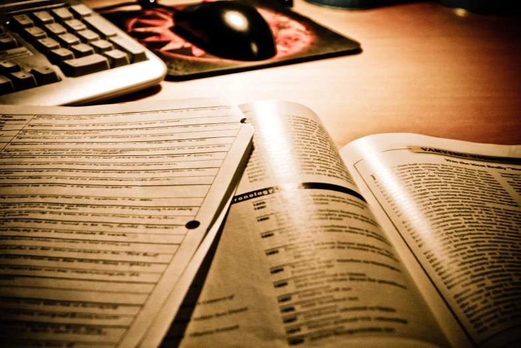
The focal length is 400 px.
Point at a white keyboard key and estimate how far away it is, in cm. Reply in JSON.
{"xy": [130, 48], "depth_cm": 29.8}
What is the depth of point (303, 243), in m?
0.192
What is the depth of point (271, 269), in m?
0.186
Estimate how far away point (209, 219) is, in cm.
19.3
